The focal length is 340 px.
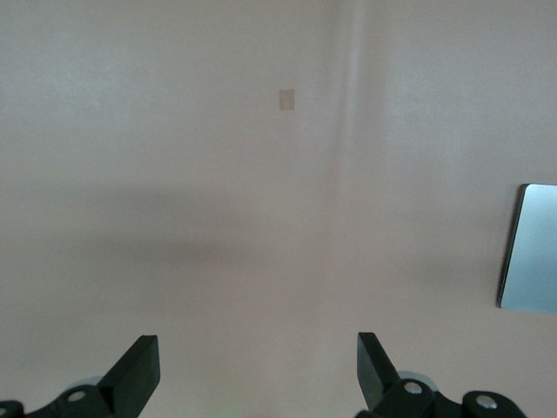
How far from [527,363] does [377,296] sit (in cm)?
29.5

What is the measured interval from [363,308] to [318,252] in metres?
0.125

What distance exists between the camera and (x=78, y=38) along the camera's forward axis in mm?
485

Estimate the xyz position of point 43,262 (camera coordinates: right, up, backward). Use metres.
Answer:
(-0.399, -0.084, -0.563)

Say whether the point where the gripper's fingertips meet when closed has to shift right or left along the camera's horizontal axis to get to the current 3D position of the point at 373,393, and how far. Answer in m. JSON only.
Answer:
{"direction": "right", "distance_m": 0.044}

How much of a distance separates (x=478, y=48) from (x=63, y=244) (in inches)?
27.77

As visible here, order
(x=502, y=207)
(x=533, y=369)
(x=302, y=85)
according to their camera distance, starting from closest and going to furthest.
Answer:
(x=302, y=85), (x=502, y=207), (x=533, y=369)

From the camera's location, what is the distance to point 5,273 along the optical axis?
56.8 centimetres

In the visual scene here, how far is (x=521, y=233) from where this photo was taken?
531 mm

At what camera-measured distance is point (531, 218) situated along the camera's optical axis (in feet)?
1.724

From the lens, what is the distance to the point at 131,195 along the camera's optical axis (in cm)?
53.4

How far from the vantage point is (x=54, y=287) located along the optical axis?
1.874ft

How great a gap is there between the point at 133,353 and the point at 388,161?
0.460 m

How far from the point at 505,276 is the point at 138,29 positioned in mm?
682

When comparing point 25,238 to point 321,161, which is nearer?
point 321,161

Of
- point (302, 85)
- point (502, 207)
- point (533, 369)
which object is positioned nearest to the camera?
point (302, 85)

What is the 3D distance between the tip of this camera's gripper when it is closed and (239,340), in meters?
0.451

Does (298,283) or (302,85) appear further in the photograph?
(298,283)

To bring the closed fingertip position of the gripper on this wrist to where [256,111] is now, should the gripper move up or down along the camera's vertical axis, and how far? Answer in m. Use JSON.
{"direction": "up", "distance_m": 0.213}

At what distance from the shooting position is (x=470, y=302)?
559 mm

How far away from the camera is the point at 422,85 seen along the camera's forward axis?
48.6 cm

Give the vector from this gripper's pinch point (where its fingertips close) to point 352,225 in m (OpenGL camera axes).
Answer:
(0.122, 0.043, -0.371)

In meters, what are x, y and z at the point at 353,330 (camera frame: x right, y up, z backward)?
(0.124, -0.201, -0.575)

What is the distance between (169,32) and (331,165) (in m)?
0.303

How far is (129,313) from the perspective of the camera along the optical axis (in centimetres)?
57.8

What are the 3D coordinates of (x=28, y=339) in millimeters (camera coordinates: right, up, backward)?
(-449, -225, -594)

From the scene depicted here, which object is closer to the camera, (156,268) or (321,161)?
(321,161)
